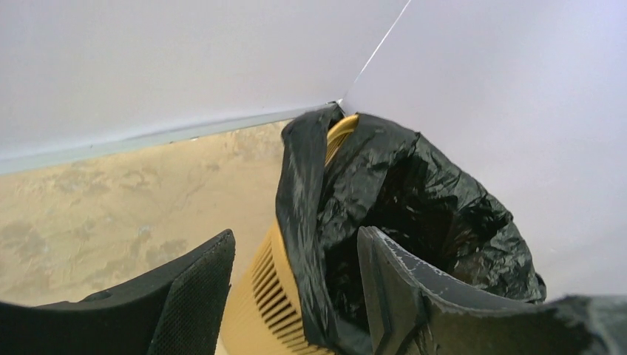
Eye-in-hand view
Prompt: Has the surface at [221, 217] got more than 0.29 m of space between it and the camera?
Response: yes

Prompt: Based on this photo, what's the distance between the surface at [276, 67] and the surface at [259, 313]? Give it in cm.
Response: ~48.3 cm

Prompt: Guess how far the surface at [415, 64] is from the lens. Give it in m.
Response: ~0.719 m

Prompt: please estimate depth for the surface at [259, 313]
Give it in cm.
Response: ~29.2 cm

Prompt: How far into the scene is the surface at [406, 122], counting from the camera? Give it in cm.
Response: ~77.5 cm

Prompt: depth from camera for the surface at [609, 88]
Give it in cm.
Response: ~49.2 cm

